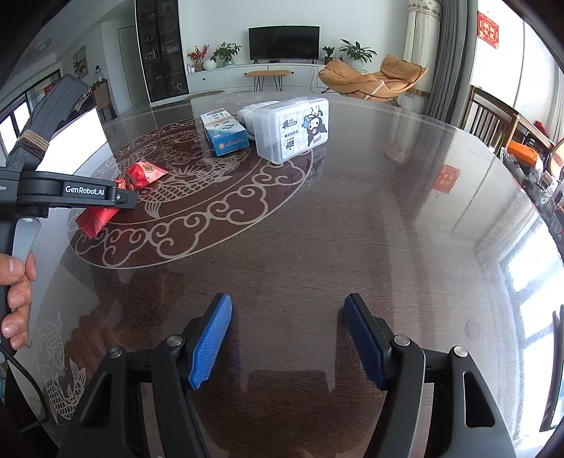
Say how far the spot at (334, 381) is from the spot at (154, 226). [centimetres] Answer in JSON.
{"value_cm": 18.2}
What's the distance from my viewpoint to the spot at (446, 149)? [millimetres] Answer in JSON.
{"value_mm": 282}
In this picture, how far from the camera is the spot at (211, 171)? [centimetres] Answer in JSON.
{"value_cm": 21.6}
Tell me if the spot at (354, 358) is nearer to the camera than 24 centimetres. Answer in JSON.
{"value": true}
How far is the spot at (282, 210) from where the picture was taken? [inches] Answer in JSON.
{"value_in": 6.9}
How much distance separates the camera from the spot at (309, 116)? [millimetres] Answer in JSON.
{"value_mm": 204}
